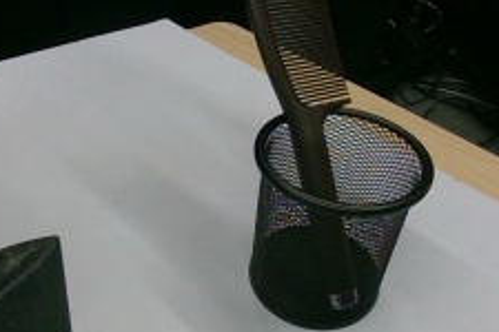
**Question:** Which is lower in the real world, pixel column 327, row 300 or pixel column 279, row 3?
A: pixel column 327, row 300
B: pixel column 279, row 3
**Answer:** A

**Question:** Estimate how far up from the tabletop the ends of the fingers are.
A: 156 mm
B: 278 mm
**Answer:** A

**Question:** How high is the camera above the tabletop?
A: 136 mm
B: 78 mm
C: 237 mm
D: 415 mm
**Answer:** C

